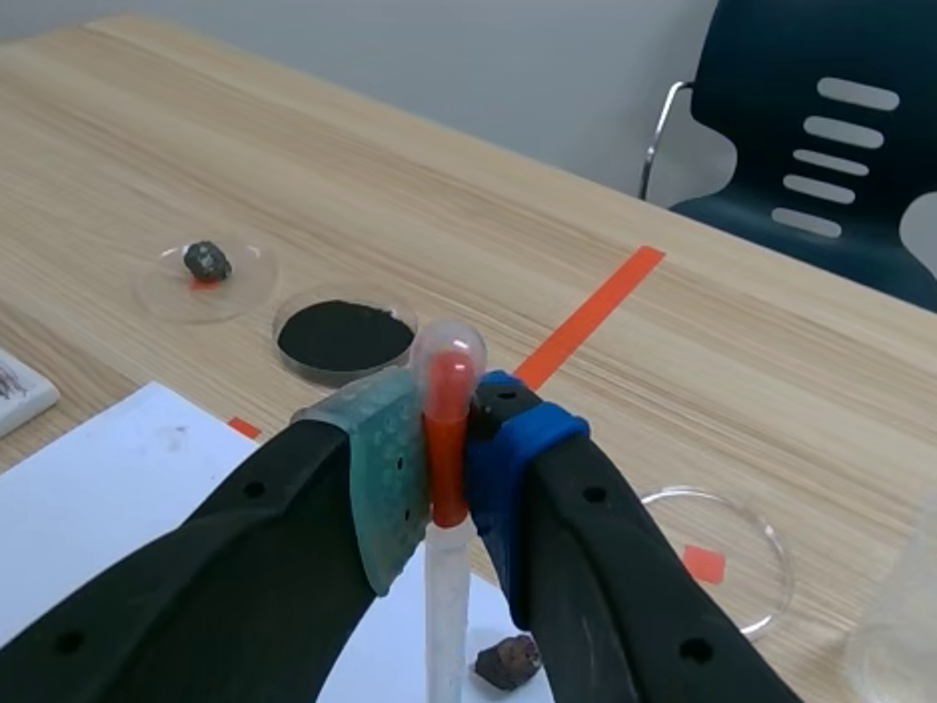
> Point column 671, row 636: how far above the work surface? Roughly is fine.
27 centimeters.
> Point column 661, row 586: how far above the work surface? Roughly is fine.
27 centimeters.
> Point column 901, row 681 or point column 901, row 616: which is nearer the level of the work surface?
Point column 901, row 681.
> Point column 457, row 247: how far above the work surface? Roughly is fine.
0 centimeters.
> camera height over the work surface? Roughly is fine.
33 centimeters.
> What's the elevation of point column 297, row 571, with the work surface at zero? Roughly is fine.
25 centimeters.
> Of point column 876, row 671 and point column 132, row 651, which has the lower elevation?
Point column 876, row 671.
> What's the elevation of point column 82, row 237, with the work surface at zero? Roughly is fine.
0 centimeters.
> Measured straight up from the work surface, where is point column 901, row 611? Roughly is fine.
6 centimeters.
